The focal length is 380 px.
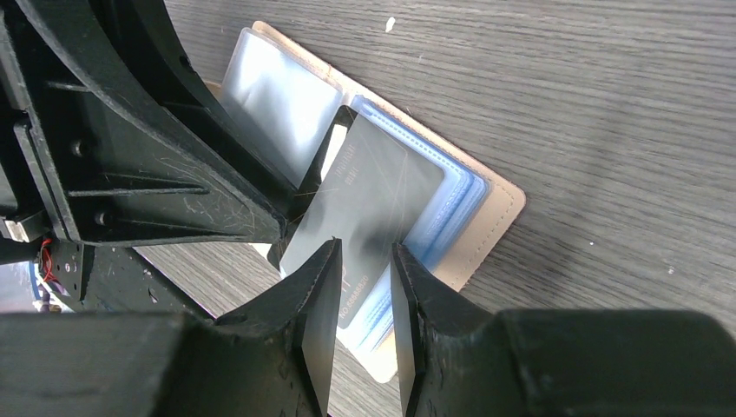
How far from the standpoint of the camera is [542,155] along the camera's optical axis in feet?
0.42

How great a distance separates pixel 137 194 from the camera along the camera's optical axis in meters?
0.15

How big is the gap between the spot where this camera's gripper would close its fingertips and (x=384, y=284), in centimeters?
2.0

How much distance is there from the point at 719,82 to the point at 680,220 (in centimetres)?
3.9

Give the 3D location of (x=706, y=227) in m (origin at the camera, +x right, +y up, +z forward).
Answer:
(0.097, -0.005, 0.107)

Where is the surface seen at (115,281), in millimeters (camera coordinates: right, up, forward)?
(-217, -61, 317)

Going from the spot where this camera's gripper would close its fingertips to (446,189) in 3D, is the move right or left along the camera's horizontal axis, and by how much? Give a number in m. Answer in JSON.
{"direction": "right", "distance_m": 0.032}

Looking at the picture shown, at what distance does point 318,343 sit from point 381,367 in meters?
0.08

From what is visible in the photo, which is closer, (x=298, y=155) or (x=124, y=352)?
(x=124, y=352)

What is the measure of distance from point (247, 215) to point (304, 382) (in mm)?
91

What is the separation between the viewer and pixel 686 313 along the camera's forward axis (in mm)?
34

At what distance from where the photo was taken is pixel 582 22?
0.12 meters

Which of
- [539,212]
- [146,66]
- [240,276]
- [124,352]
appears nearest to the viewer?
[124,352]

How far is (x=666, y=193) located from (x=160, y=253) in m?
0.30

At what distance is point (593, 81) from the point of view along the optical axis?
0.12 metres

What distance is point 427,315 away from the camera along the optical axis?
3.03 inches

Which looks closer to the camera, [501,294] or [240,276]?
[501,294]

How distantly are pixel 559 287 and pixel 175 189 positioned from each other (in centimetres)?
14.8

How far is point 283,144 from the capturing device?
0.604 feet

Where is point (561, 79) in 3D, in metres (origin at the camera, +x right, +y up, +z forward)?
(0.064, 0.043, 0.124)

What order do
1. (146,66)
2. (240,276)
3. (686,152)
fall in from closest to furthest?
(686,152)
(146,66)
(240,276)

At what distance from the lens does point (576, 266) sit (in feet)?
0.41

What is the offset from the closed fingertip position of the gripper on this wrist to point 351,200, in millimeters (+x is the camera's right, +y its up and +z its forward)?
(-5, 21, 15)

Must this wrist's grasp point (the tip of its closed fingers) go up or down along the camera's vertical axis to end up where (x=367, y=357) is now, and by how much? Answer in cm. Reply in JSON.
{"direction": "down", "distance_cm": 5.0}

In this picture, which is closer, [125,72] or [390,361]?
[125,72]

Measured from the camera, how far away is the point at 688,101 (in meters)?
0.11

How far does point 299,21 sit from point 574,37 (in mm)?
125
